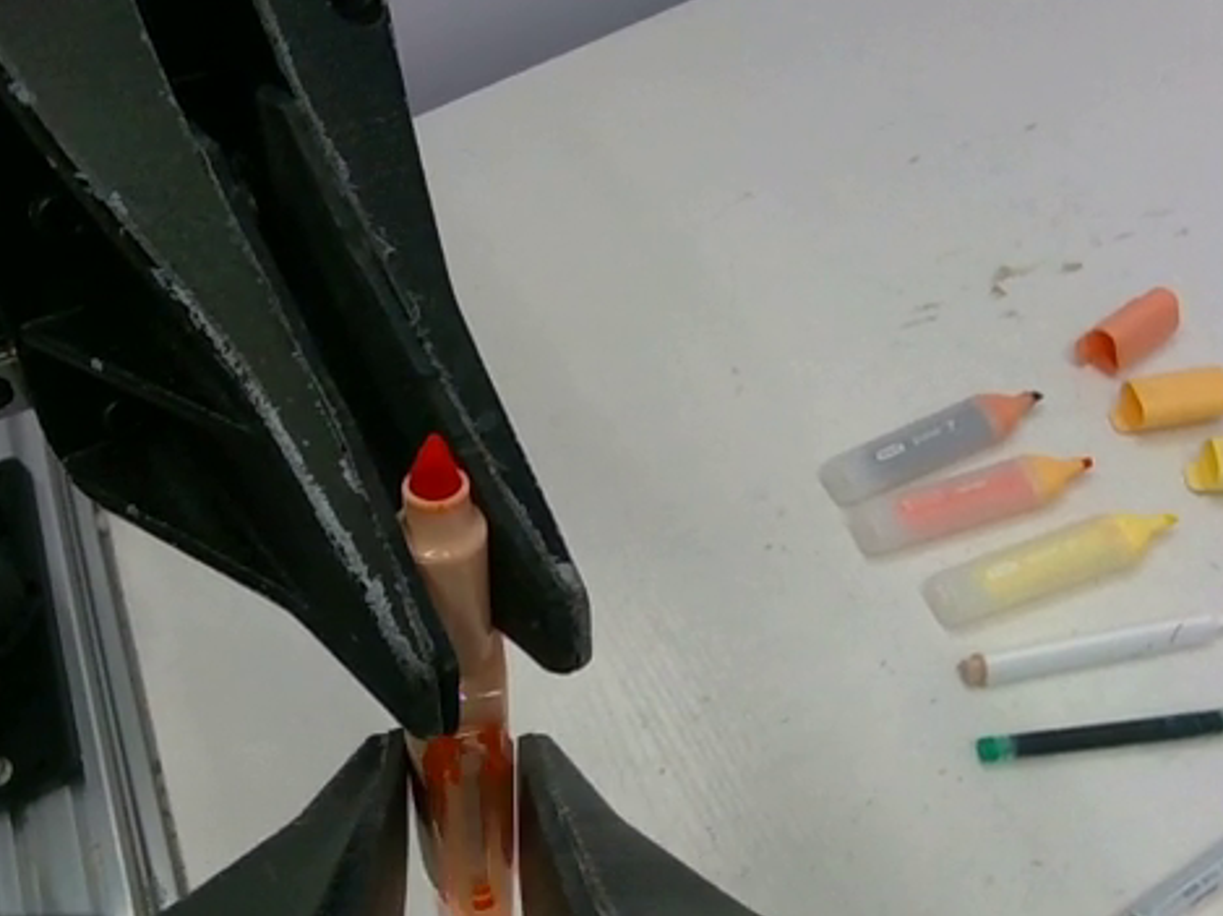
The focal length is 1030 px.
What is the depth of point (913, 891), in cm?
37.6
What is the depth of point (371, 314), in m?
0.113
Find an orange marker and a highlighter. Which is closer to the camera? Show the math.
Orange marker: at (468, 833), depth ~ 13.0 cm
Highlighter: at (1088, 551), depth ~ 41.2 cm
Comparison: 13.0 < 41.2
Closer to the camera: orange marker
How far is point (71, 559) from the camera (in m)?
0.522
